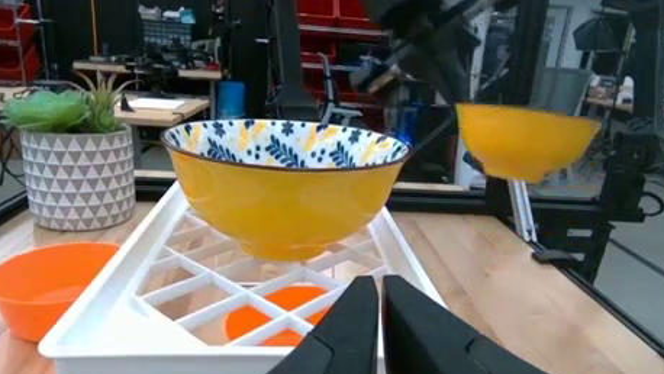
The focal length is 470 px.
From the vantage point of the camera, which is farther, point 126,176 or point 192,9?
point 192,9

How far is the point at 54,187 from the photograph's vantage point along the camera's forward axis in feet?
1.949

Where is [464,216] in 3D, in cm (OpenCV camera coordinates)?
(22.4, 5.1, 78.6)

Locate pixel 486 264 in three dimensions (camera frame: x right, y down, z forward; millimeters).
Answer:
(202, 102, 604)

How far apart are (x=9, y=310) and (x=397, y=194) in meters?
0.590

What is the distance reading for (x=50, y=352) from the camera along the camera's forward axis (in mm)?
143

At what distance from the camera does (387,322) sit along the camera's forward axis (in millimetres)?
94

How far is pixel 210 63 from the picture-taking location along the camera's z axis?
4803mm

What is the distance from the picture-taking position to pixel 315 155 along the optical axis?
0.288 metres

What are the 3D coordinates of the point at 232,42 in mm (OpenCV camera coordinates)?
(-997, -1443, 4836)

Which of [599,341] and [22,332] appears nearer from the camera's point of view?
[22,332]

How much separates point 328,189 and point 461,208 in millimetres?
651

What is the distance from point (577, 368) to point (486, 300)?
0.405 feet

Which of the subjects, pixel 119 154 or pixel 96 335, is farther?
pixel 119 154

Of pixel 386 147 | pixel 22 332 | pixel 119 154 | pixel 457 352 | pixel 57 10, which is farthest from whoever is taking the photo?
pixel 57 10

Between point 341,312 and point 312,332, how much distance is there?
1.0 cm

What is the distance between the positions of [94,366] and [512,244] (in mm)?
637

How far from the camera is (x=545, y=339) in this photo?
0.440 meters

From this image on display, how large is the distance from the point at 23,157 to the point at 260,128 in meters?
0.469

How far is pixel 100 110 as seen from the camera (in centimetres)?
62.5

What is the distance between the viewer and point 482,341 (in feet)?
0.233

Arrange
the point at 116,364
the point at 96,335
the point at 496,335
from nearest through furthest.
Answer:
the point at 116,364 → the point at 96,335 → the point at 496,335

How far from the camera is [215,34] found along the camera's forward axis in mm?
4871
